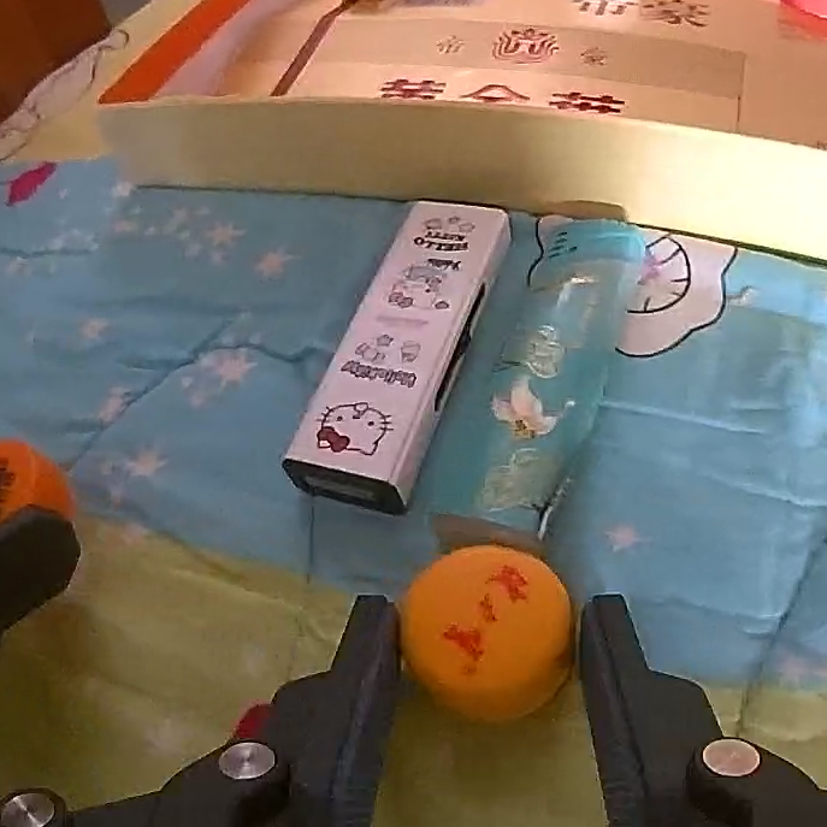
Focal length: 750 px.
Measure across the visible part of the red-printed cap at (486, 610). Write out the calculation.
Actual span ≈ 3.1 cm
Endpoints: (480, 545), (497, 723)
Span in pixels = sqrt((497 - 480)^2 + (723 - 545)^2) = 179 px
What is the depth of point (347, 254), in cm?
18.4
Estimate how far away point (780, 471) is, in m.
0.140
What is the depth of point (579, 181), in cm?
17.1
